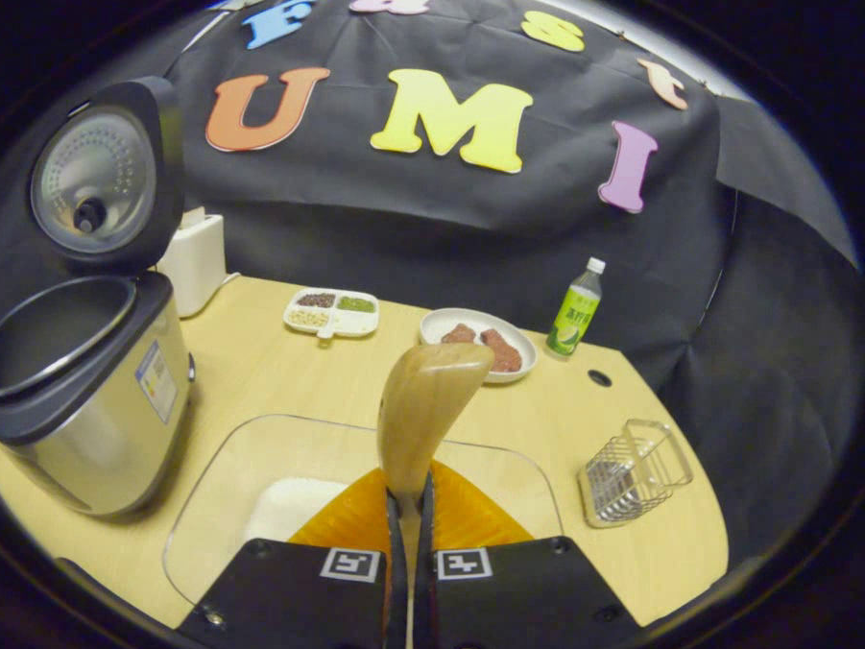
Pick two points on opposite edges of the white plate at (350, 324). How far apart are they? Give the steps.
Actual size: about 16.6 cm
Edges: (284, 311), (378, 316)
Size in the image = sqrt((378 - 284)^2 + (316 - 311)^2) = 94 px
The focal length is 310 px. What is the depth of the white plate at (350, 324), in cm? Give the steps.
Depth = focal length * actual size / size in the image = 310 * 16.6 / 94 = 54.7 cm
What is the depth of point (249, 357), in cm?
39.3
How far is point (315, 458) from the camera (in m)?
0.276
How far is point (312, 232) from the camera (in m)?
0.662
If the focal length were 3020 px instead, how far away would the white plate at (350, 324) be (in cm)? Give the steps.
Depth = focal length * actual size / size in the image = 3020 * 16.6 / 94 = 533.3 cm
